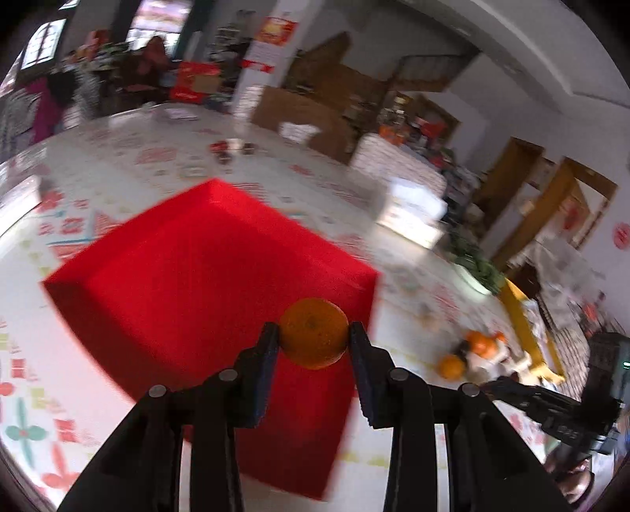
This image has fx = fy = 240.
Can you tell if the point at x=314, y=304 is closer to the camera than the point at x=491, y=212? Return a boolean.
True

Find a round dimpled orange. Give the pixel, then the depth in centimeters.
x=314, y=333, 11.3cm

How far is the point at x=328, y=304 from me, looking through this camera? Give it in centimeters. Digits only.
12.5

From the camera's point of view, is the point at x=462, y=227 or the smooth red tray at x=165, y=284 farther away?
point at x=462, y=227

